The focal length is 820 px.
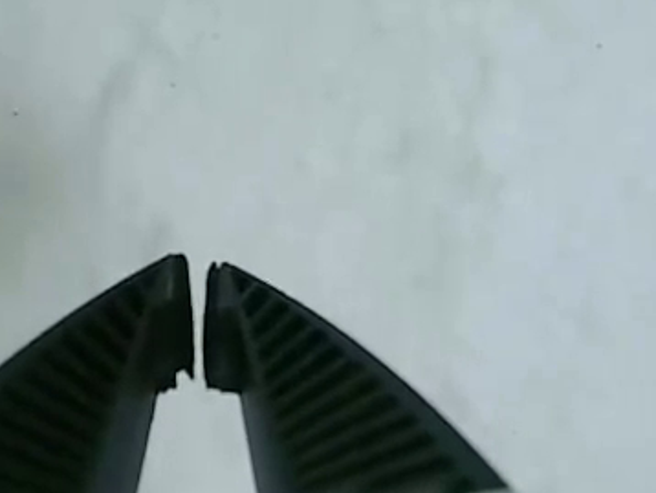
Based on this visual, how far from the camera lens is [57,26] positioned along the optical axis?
0.163m

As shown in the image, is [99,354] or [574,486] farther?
[574,486]

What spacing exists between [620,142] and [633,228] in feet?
0.063

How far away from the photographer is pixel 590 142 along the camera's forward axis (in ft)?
0.610

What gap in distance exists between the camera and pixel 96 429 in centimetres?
9.5

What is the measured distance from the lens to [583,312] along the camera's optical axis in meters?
0.188

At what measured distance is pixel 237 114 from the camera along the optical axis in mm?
171

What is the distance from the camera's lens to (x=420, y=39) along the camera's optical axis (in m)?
0.178

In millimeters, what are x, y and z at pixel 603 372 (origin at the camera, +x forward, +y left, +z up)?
(190, -60, -27)

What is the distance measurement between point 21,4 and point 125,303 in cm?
8.0

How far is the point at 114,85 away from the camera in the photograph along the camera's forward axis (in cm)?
16.6

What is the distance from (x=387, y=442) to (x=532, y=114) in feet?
0.357

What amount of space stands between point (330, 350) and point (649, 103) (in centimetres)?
11.5

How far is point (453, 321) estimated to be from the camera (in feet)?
0.600

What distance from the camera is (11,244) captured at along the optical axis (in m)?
0.164

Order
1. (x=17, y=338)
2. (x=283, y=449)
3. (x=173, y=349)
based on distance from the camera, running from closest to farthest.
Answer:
1. (x=283, y=449)
2. (x=173, y=349)
3. (x=17, y=338)

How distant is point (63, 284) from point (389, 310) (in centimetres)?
6.9

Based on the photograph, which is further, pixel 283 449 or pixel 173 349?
pixel 173 349

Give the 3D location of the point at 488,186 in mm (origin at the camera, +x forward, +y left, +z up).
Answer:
(182, -35, 13)

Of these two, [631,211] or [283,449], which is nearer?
[283,449]

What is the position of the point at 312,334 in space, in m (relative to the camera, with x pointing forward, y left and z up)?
(0.113, 0.002, -0.012)

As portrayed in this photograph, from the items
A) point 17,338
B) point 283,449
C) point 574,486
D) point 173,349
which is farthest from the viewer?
point 574,486

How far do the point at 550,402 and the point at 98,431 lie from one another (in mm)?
120
